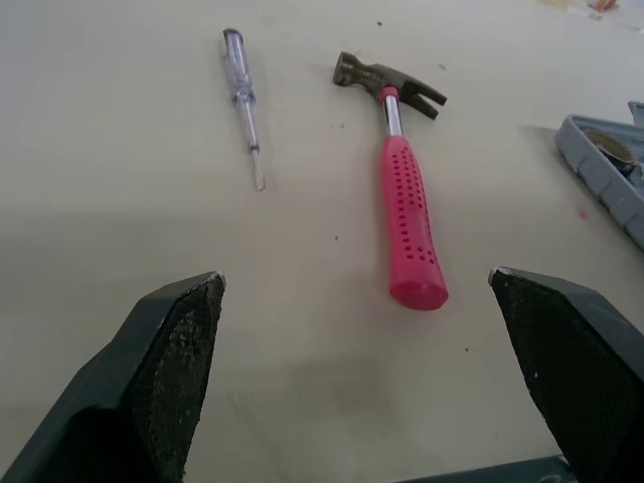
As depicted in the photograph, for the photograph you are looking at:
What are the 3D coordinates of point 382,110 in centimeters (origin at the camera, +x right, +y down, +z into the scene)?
(3.6, -8.1, 24.2)

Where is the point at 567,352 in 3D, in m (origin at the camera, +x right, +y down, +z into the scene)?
(0.045, 0.021, 0.073)

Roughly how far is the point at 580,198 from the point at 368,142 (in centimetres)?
14.2

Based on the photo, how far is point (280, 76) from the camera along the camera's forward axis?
225 millimetres

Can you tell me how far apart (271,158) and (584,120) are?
0.239 meters

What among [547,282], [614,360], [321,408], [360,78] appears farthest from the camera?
[360,78]

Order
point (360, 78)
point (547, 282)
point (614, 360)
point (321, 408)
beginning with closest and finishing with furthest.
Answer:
point (614, 360)
point (547, 282)
point (321, 408)
point (360, 78)

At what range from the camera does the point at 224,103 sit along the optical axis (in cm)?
19.1

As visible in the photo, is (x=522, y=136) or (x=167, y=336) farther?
(x=522, y=136)

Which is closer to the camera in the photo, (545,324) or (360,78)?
(545,324)

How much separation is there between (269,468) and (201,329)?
4.6cm

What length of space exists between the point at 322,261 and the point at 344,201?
3.5 centimetres

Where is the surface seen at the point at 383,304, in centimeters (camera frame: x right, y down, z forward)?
(2.2, 2.3, 14.8)

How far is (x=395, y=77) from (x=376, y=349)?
175 millimetres

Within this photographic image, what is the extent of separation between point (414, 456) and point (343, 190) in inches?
4.27

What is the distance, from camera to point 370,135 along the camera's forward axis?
0.215m

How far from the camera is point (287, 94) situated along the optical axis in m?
0.216

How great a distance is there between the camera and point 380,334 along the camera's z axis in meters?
0.138

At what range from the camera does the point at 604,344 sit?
6.4 centimetres

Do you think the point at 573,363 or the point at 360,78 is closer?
the point at 573,363

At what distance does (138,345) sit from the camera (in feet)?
0.210

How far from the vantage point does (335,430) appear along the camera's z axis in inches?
4.57

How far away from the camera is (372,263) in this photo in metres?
0.158
